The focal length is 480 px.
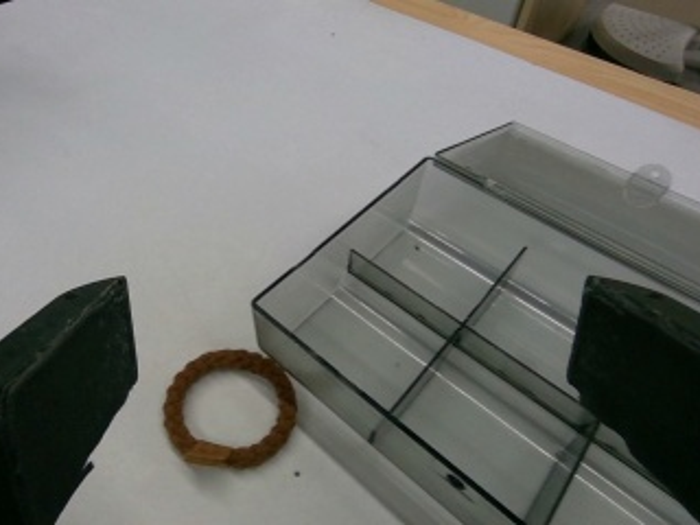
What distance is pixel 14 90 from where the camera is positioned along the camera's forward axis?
325mm

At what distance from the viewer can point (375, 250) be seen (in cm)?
24.7

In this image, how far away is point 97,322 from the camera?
72 millimetres

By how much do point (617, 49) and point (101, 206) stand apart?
1.755 meters

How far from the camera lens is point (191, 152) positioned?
11.64 inches

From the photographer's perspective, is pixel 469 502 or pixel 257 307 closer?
pixel 469 502

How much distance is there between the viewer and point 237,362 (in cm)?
20.0

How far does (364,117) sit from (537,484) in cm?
24.5

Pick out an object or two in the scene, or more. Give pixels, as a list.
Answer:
- brown braided ring [230, 407]
- clear box [456, 362]

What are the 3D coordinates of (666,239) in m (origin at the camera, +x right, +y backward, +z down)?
(0.174, -0.278, -0.013)

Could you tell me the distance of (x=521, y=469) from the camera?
0.189 metres

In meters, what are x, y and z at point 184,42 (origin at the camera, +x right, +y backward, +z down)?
(-0.138, -0.385, -0.184)

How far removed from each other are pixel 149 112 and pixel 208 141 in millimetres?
56

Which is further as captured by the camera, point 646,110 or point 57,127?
point 646,110

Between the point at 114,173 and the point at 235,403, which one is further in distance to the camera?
the point at 114,173

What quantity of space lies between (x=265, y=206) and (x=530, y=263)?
14.2 centimetres

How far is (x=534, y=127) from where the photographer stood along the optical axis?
0.338 metres

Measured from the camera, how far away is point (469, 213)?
0.244 metres
